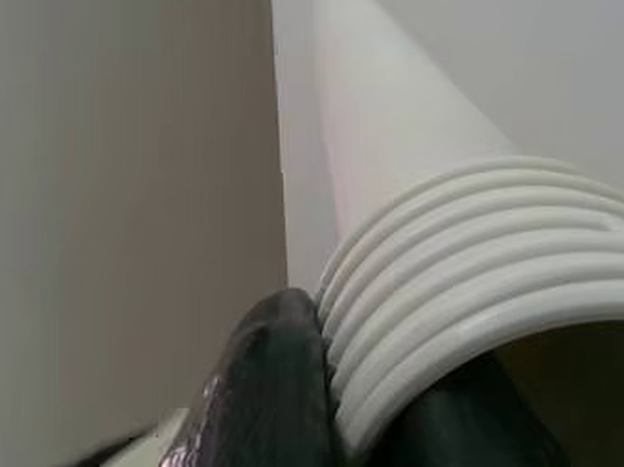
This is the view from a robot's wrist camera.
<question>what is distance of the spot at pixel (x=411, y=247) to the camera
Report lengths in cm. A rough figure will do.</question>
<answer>8</answer>
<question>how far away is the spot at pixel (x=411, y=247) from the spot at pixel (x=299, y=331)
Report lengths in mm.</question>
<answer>15</answer>
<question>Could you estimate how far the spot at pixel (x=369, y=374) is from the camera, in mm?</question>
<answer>68</answer>
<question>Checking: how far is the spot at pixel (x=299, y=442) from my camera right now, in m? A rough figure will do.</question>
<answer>0.06</answer>
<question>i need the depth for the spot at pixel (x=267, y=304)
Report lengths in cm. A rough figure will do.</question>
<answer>8</answer>
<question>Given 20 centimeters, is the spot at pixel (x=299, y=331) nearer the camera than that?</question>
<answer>yep</answer>
